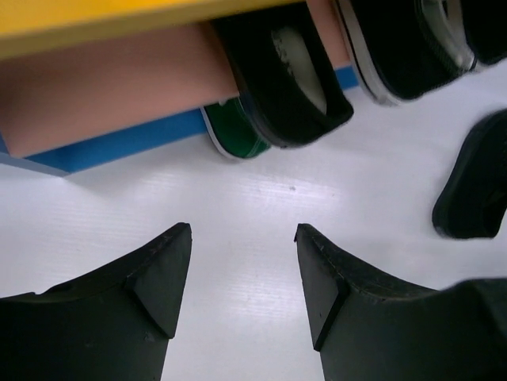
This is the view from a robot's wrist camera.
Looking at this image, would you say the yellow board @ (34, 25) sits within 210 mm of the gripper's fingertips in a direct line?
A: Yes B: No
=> A
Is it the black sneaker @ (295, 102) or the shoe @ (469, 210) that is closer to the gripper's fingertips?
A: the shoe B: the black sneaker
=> B
